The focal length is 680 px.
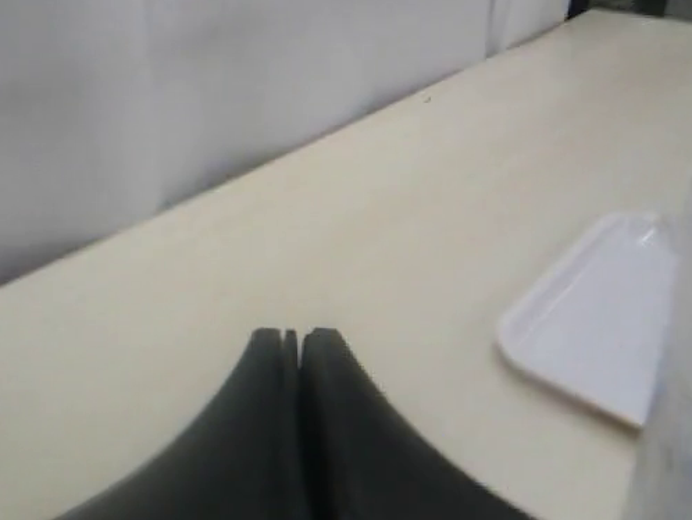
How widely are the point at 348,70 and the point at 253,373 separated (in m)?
0.558

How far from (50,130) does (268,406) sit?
0.396 metres

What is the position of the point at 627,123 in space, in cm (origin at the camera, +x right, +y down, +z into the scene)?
(25.2, -12.4, 63.1)

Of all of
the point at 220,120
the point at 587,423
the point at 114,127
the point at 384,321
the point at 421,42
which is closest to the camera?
the point at 587,423

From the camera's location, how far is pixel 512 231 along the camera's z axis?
1.570ft

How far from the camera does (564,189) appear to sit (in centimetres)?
52.7

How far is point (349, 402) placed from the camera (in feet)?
0.303

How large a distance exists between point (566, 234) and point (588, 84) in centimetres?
30.5

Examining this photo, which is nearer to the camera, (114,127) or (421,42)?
(114,127)

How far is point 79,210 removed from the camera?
1.546 ft

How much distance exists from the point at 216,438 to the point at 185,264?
375 mm

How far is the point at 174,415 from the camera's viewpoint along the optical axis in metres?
0.338

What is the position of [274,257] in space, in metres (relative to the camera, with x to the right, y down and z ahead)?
(-0.048, -0.001, 0.452)

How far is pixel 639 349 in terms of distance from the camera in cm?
37.8

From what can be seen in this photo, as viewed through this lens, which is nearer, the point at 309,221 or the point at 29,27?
the point at 29,27

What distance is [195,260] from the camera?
450 millimetres

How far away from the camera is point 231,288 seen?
42.5 centimetres

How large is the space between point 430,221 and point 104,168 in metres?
0.233

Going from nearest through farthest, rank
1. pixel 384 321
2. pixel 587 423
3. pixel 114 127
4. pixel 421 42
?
pixel 587 423 < pixel 384 321 < pixel 114 127 < pixel 421 42

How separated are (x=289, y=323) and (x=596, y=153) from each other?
32.7 cm

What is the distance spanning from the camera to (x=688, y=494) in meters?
0.196

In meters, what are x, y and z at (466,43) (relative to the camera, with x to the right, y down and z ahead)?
(0.134, -0.241, 0.765)

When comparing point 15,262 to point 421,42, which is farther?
point 421,42
